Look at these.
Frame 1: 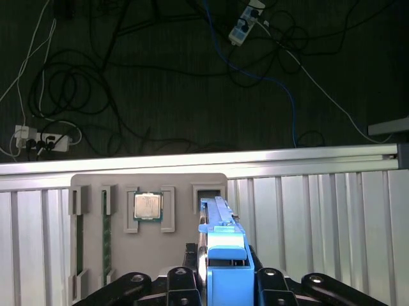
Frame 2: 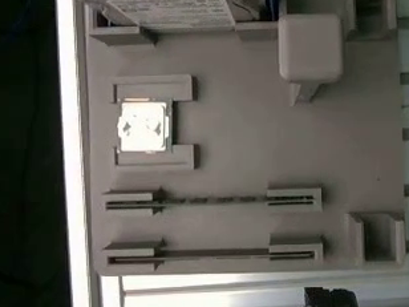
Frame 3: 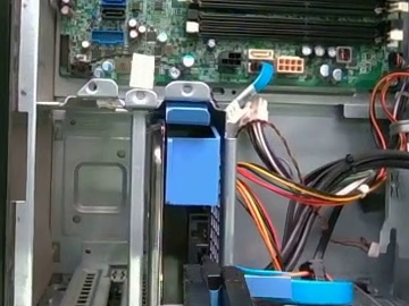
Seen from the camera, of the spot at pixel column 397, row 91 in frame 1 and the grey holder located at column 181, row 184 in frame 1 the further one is the spot at pixel column 397, row 91 in frame 1.
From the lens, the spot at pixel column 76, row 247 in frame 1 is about 319 mm away.
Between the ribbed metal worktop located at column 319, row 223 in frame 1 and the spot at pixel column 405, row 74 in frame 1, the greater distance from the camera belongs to the spot at pixel column 405, row 74 in frame 1.
